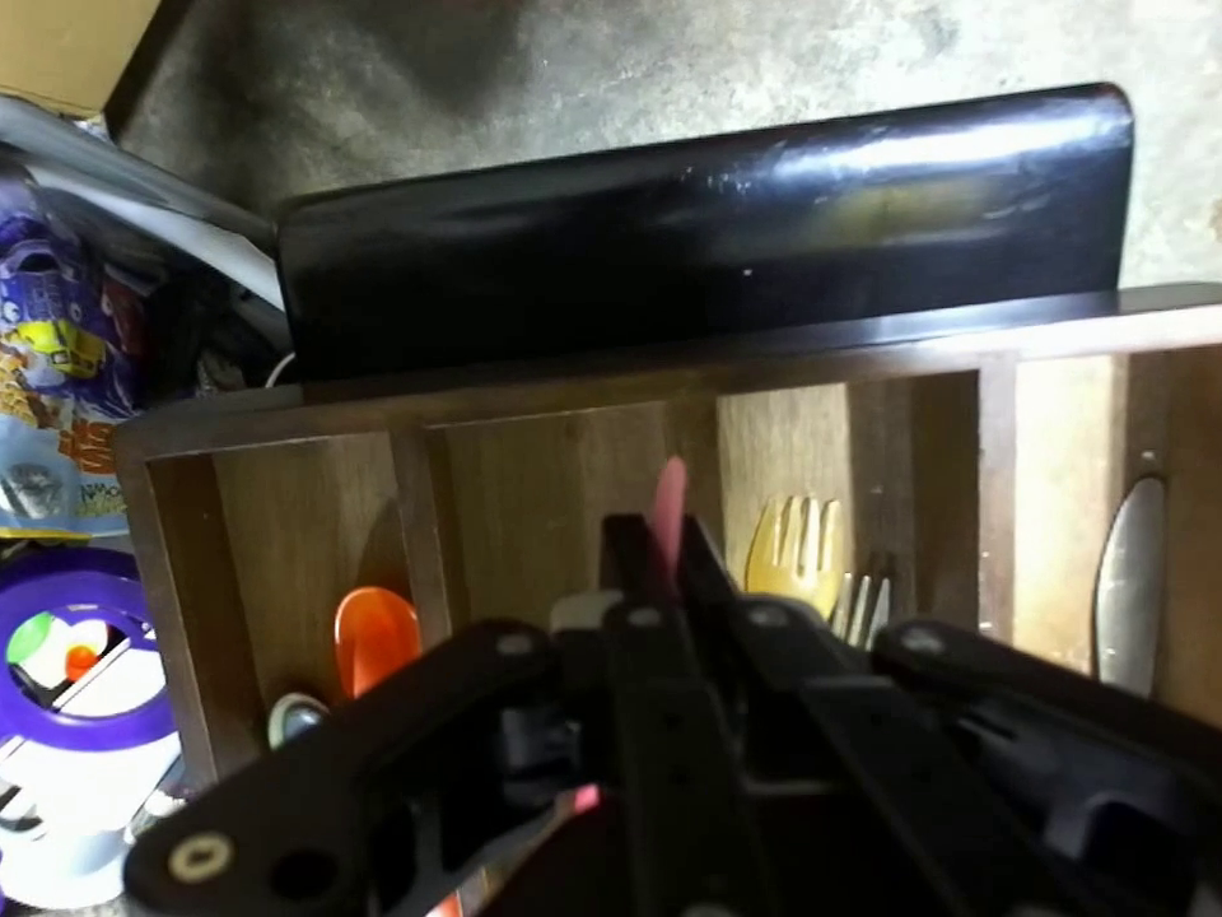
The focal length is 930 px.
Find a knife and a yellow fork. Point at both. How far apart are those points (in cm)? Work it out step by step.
Knife: pixel (1134, 586), depth ≈ 26.7 cm
Yellow fork: pixel (796, 547), depth ≈ 26.6 cm
Offset across the image ≈ 9.8 cm
Depth offset = 26.7 - 26.6 = 0.1 cm
Total distance = √(offset across the image² + depth offset²) = √(9.8² + 0.1²) = 9.8 cm
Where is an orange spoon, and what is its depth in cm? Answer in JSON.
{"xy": [377, 636], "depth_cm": 26.8}
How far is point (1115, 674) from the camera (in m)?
0.273
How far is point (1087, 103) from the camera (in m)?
0.239
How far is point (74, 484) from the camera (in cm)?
67.6
